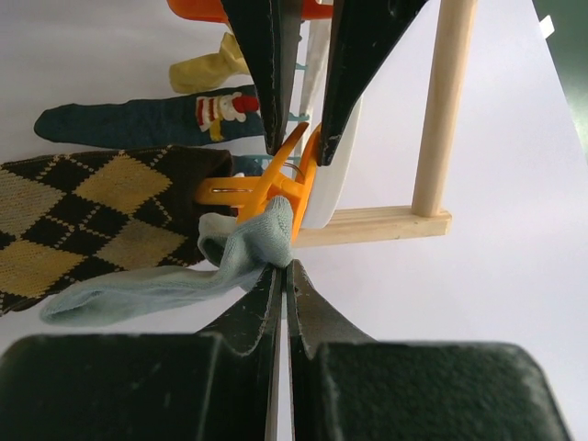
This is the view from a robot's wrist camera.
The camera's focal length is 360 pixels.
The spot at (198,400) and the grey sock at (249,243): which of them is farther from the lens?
My answer is the grey sock at (249,243).
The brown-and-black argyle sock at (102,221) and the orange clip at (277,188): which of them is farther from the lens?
My answer is the brown-and-black argyle sock.
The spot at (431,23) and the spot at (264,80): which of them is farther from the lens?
My answer is the spot at (431,23).
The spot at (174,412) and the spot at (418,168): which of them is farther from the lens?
My answer is the spot at (418,168).
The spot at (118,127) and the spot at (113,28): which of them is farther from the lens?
My answer is the spot at (113,28).
